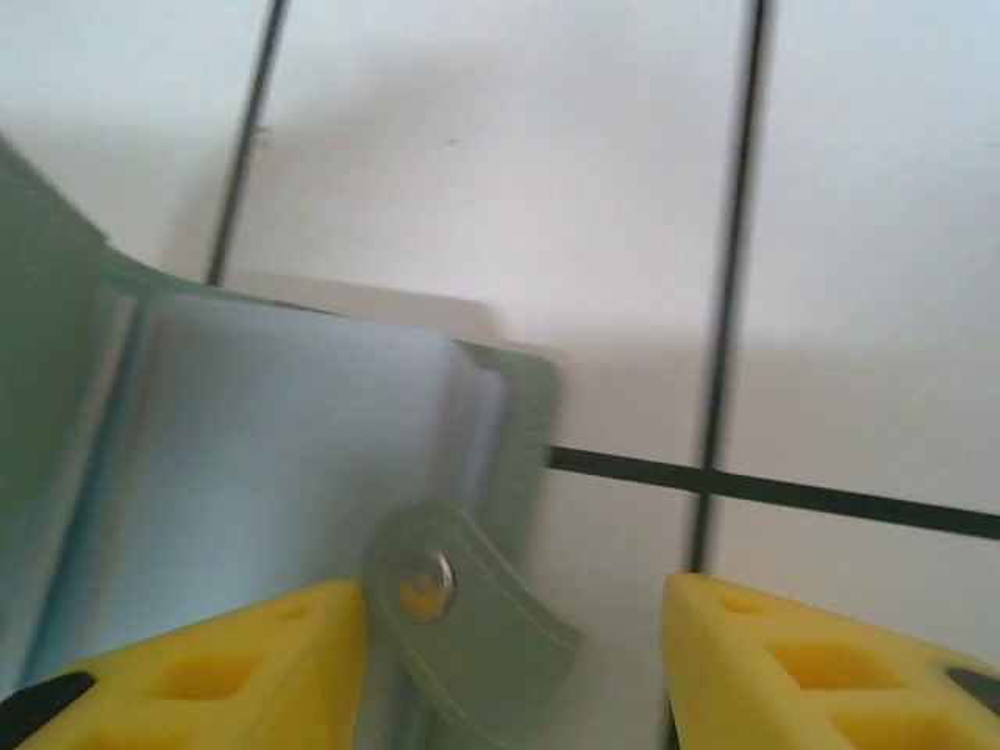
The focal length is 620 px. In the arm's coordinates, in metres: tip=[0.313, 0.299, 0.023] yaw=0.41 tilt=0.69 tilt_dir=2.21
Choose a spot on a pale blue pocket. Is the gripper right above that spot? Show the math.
Pale blue pocket: at (266, 453)
Where the gripper would land: (520, 602)
Offset right in the picture ≈ -0.042 m
Offset up in the picture ≈ 0.025 m
Picture right, in the arm's axes = (cos(yaw), sin(yaw)) = (cos(0.41), sin(0.41)) = (0.917, 0.399)
Picture up, in the arm's axes = (-sin(yaw), cos(yaw)) = (-0.399, 0.917)
Move = offset right * picture right + offset up * picture up = -0.042 * (0.917, 0.399) + 0.025 * (-0.399, 0.917) = (-0.048, 0.006) m
New position = tip + move = (0.313, 0.299) + (-0.048, 0.006) = (0.265, 0.305) m
Distance to move = sqrt((-0.048)^2 + 0.006^2) = 0.048 m
Lined up (within 0.02 m)? 0.048 >= 0.02, so no
